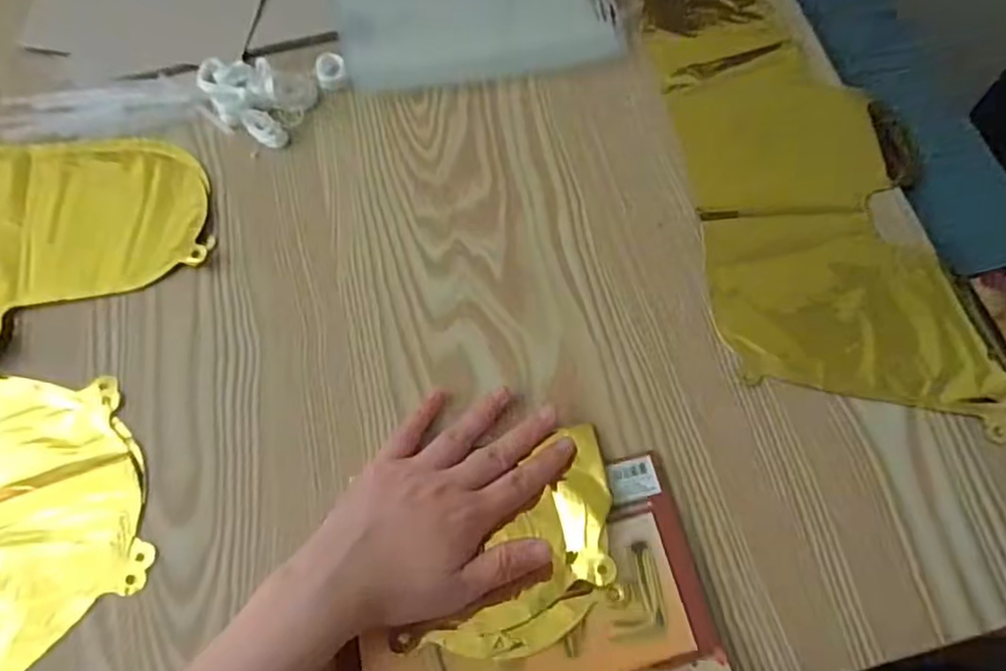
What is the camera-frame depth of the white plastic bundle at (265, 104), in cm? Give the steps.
Edge pixels: (197, 90), (320, 90)
Physical span parallel to the image plane: about 8.7 cm
Span in pixels = 320 - 197 = 123 px
Focal length: about 630 px
Distance from the camera = focal length * physical span / span in pixels = 630 * 8.7 / 123 = 44.6 cm
